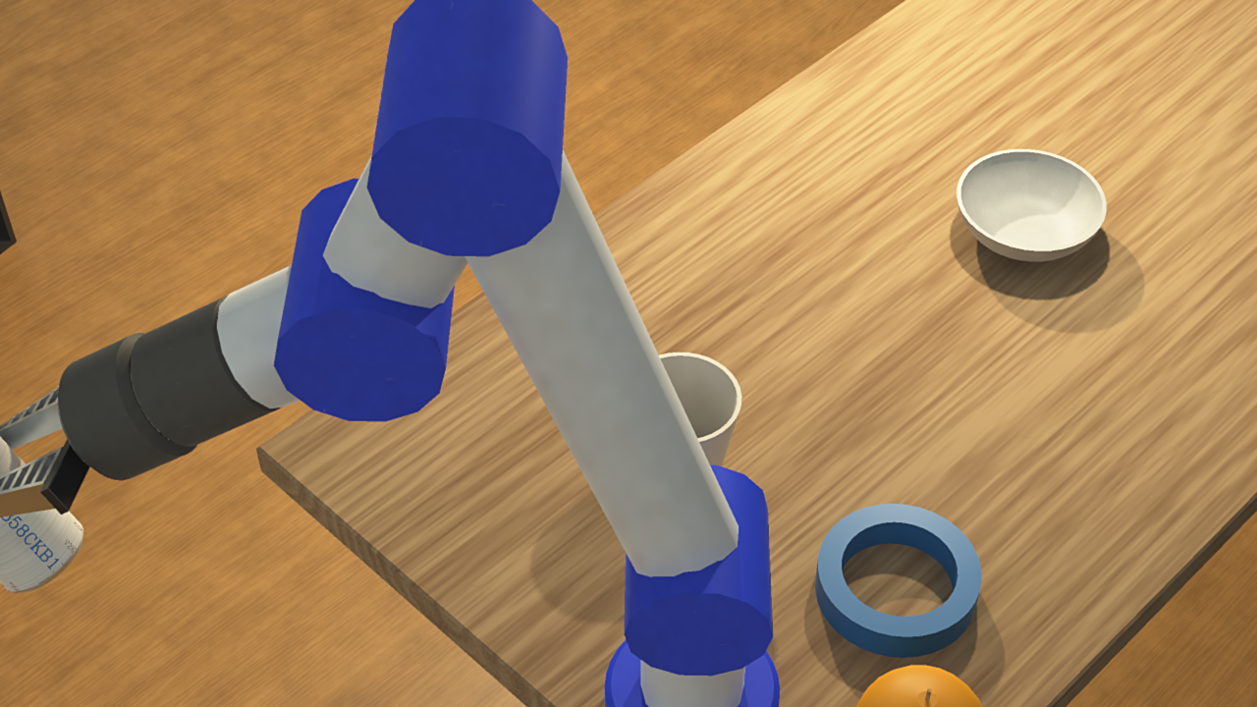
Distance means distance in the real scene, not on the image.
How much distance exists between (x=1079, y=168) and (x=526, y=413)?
48.1cm

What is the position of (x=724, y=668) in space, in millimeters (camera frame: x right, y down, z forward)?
(54, 179, 1108)

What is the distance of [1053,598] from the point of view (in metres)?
1.288

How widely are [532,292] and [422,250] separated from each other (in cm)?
5.4

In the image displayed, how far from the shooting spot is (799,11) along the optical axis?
288.2cm

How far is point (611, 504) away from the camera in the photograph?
1.025 m

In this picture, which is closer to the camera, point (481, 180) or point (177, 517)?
point (481, 180)

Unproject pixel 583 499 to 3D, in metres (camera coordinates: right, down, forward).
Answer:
(-0.031, 0.101, 1.343)

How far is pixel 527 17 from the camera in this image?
33.96 inches

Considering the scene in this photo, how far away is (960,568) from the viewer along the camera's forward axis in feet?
4.184

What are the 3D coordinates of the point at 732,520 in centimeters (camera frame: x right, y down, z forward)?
(5.7, 9.3, 107.9)

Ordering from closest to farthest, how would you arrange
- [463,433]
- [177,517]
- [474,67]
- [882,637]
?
[474,67], [882,637], [463,433], [177,517]

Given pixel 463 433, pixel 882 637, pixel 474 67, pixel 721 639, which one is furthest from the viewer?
pixel 463 433

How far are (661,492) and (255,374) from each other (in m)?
0.217

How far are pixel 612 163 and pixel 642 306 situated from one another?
1.211 metres

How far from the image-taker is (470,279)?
2.507m

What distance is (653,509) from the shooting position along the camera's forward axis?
3.353 ft

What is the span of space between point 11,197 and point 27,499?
1.715m

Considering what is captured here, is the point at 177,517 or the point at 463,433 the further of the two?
the point at 177,517

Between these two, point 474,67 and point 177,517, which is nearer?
point 474,67

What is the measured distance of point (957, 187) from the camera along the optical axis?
150.4 centimetres

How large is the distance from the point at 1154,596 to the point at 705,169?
0.506 meters

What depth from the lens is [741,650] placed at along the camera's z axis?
43.07 inches
